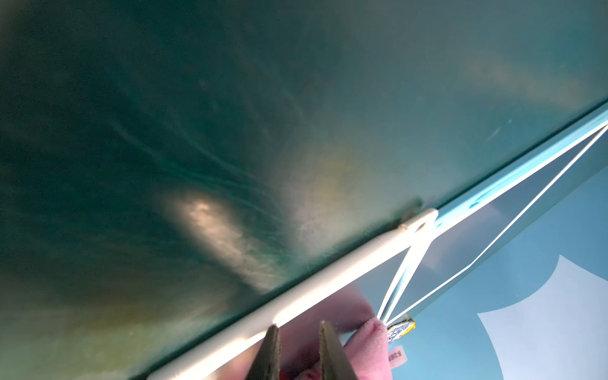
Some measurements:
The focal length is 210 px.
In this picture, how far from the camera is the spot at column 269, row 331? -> 8 centimetres
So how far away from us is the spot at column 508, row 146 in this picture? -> 10 centimetres
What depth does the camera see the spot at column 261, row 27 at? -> 3 centimetres
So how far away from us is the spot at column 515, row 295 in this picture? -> 48 centimetres
